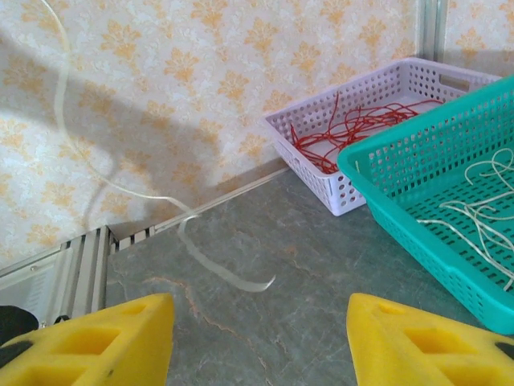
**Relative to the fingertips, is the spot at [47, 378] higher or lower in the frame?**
The spot at [47, 378] is lower in the frame.

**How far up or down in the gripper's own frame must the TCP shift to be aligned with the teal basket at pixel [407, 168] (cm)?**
The gripper should go 8.6cm down.

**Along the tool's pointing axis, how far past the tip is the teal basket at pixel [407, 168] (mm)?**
Roughly 325mm.

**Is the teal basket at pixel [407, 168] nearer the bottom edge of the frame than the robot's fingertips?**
No.

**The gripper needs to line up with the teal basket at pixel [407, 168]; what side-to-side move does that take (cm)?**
That's 19.9cm right.

